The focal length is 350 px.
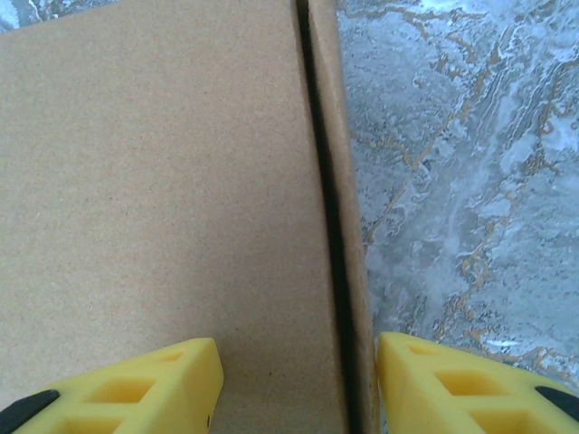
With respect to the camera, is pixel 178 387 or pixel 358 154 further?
pixel 358 154

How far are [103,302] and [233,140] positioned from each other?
61 mm

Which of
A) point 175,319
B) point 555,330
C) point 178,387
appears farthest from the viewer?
point 555,330

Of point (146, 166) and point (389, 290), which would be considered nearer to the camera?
point (146, 166)

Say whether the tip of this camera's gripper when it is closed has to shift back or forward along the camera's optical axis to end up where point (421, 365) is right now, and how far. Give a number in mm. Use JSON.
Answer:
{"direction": "back", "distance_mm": 22}

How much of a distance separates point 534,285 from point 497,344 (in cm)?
2.6

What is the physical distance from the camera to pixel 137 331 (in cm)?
10.0

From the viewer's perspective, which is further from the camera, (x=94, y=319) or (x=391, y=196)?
(x=391, y=196)

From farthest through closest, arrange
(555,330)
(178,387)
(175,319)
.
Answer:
(555,330)
(175,319)
(178,387)

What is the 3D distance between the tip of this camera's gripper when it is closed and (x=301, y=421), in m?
0.019

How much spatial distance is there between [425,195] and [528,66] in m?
0.063

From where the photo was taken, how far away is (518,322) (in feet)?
0.421

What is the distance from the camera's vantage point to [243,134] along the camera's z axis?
0.325 ft

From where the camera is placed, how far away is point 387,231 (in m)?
0.140

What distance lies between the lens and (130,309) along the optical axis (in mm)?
101

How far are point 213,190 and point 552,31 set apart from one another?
142mm

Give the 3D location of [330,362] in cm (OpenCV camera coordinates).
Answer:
(1.1, 3.8, 9.3)

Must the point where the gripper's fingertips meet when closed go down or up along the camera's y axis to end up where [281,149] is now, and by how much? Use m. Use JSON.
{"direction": "up", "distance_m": 0.054}

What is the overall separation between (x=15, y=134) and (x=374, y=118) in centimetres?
12.6

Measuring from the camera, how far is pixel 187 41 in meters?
0.103

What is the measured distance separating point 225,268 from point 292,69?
59 mm

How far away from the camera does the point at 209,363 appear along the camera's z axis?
8.7 centimetres

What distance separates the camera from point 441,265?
13.5cm

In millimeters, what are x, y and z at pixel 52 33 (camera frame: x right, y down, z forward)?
(-74, -57, 109)

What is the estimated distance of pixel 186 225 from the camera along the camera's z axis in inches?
3.94

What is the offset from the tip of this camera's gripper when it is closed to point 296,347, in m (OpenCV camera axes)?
(0.000, -0.001, 0.001)

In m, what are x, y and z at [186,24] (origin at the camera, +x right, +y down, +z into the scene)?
(-0.031, -0.057, 0.103)
